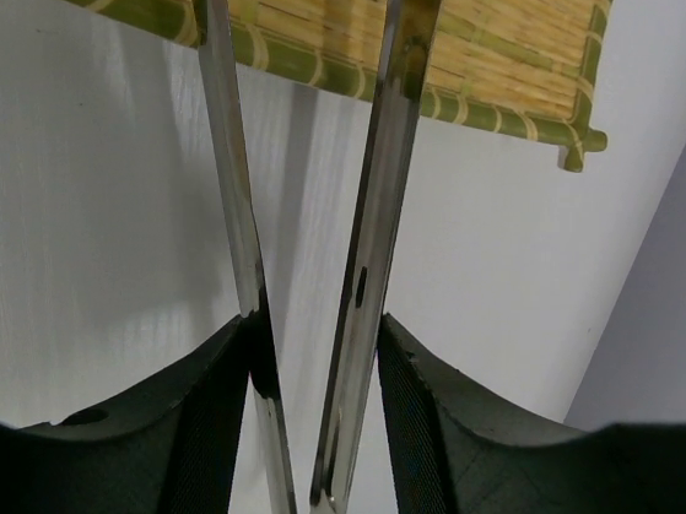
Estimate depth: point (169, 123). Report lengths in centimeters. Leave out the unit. 12.5
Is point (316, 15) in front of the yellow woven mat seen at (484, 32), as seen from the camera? Yes
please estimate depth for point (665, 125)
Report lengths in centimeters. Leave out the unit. 28.9
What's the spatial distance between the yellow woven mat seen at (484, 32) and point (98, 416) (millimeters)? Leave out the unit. 161
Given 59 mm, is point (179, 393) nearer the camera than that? No
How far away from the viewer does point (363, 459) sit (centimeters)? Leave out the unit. 25.1
